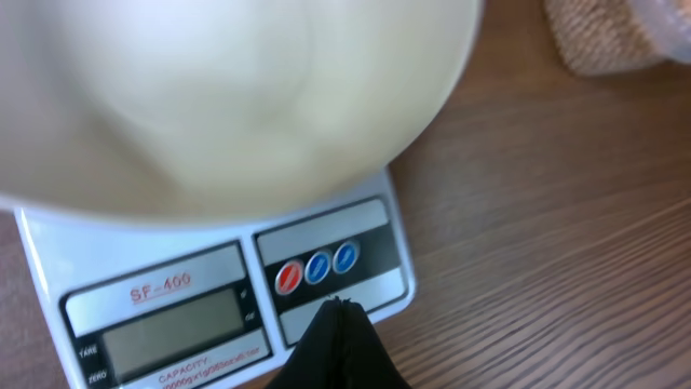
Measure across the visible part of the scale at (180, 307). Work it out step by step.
Real size ≈ 15.6 cm
Edges: (42, 306), (411, 268)
Apparent size = √((411 - 42)² + (306 - 268)²) = 371 px
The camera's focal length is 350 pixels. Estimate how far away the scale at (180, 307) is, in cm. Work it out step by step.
Depth = focal length × real size / apparent size = 350 × 15.6 / 371 = 14.7 cm
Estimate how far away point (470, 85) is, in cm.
23.3
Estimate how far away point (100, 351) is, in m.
0.133
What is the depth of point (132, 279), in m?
0.137
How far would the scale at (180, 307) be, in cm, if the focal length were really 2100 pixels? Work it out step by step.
Depth = focal length × real size / apparent size = 2100 × 15.6 / 371 = 88.3 cm
